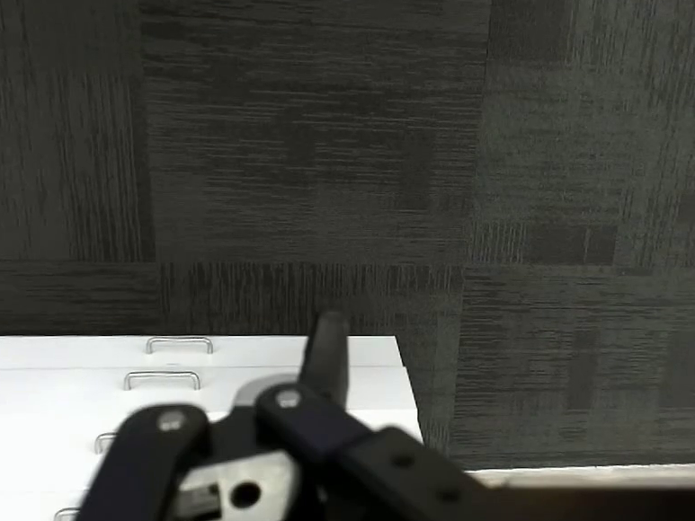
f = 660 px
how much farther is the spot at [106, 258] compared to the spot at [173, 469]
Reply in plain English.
I'd say 120 centimeters.

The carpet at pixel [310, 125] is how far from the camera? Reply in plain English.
Estimated at 124 centimeters.

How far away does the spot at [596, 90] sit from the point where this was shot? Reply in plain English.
It's roughly 126 centimeters from the lens.

